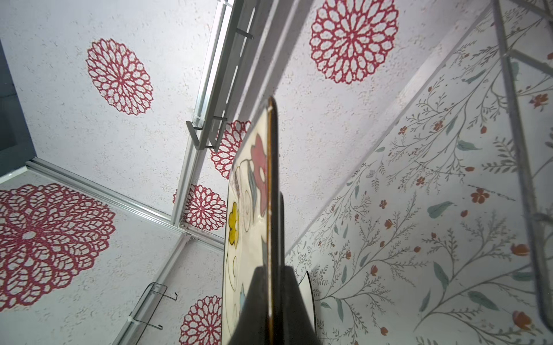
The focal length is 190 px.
[request] Taking point [497, 306] as the reference, how far behind it is point [259, 77] in depth? Round it.
[reply] roughly 0.29 meters
[request] Taking point [422, 50] as the reference, how far behind it is point [159, 285] in depth? Round it.
[reply] roughly 0.18 meters
[request] How distant is point [501, 36] from point [422, 50]? Round it.
[reply] roughly 0.13 meters
[request] Find the depth of point [491, 27]. Round it.
[reply] roughly 0.29 meters
[request] From where this photo was taken, how far away is point [250, 17]? Round it.
[reply] roughly 0.31 meters
[request] Please tell me the depth of point [501, 36] as seen from the camera. Round it.
[reply] roughly 0.27 meters
[request] Please give distance of point [250, 17] from point [491, 27]. Round it.
[reply] roughly 0.37 meters
